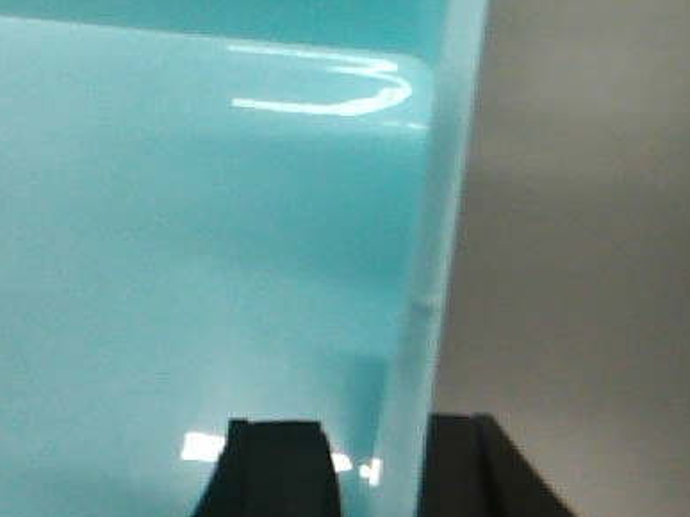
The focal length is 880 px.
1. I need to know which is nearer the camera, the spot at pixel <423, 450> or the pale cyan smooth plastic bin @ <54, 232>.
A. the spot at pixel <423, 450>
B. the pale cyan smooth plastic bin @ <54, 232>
A.
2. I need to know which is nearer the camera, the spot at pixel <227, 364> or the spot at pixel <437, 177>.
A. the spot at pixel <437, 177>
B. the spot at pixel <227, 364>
A.
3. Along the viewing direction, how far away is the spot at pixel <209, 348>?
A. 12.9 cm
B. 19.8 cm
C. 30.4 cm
B.
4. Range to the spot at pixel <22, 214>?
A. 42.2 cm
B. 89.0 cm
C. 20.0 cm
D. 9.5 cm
C.
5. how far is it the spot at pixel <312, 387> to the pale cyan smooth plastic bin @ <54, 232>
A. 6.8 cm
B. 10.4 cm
A.
